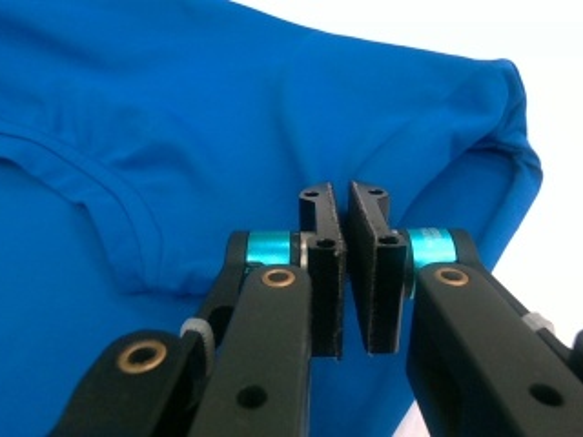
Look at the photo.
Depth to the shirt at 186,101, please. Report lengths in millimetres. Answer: About 184 millimetres.
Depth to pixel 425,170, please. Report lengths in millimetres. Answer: About 153 millimetres.
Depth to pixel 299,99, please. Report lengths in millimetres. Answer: About 173 millimetres.
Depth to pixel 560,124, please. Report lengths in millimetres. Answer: About 173 millimetres.
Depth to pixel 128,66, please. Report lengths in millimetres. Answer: About 192 millimetres.
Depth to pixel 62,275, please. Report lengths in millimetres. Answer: About 154 millimetres.
